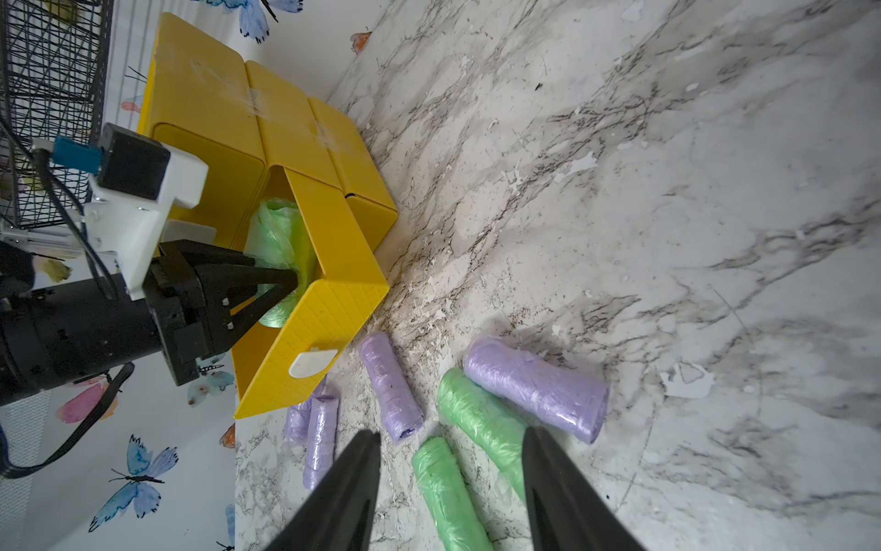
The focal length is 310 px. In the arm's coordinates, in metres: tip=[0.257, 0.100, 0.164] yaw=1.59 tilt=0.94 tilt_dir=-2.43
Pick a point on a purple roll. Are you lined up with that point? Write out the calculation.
Purple roll: pixel (564, 396)
Spot straight below the gripper: (583, 397)
Offset right in the image: about -0.011 m
Offset up in the image: about -0.001 m
Image right, in the arm's axes = (cos(yaw), sin(yaw)) = (cos(1.59), sin(1.59)) = (-0.019, 1.000)
Image up, in the arm's axes = (-sin(yaw), cos(yaw)) = (-1.000, -0.019)
Move = offset right * image right + offset up * image up = -0.011 * (-0.019, 1.000) + (-0.001) * (-1.000, -0.019) = (0.001, -0.011) m
Goal = tip + move = (0.257, 0.100) + (0.001, -0.011) = (0.258, 0.089) m
Distance to move = sqrt(0.001^2 + (-0.011)^2) = 0.011 m
Lined up (within 0.02 m)? 0.011 < 0.02, so yes
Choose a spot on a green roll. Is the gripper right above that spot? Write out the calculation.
Green roll: pixel (438, 477)
Spot straight below the gripper: (583, 397)
Offset right in the image: about -0.126 m
Offset up in the image: about -0.075 m
Image right, in the arm's axes = (cos(yaw), sin(yaw)) = (cos(1.59), sin(1.59)) = (-0.019, 1.000)
Image up, in the arm's axes = (-sin(yaw), cos(yaw)) = (-1.000, -0.019)
Move = offset right * image right + offset up * image up = -0.126 * (-0.019, 1.000) + (-0.075) * (-1.000, -0.019) = (0.077, -0.125) m
Goal = tip + move = (0.257, 0.100) + (0.077, -0.125) = (0.334, -0.025) m
Distance to move = sqrt(0.077^2 + (-0.125)^2) = 0.147 m
Lined up (within 0.02 m)? 0.147 >= 0.02, so no
